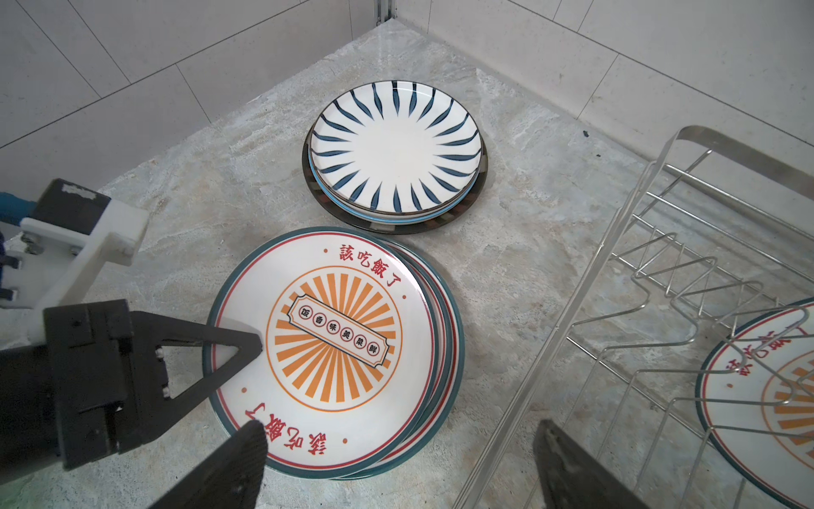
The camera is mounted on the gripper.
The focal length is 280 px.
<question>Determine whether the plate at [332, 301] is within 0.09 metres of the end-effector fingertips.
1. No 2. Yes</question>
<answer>1</answer>
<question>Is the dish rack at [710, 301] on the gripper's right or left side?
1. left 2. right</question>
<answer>2</answer>
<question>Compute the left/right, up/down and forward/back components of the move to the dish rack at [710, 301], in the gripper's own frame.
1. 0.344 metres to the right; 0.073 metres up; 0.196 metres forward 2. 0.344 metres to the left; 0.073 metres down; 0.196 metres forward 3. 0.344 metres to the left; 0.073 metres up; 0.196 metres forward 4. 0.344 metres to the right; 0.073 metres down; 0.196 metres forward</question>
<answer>4</answer>
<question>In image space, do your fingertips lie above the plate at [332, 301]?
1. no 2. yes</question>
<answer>1</answer>
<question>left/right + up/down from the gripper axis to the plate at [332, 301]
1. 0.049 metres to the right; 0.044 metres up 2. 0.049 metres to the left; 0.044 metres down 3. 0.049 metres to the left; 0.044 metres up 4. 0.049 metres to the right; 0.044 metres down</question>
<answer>2</answer>
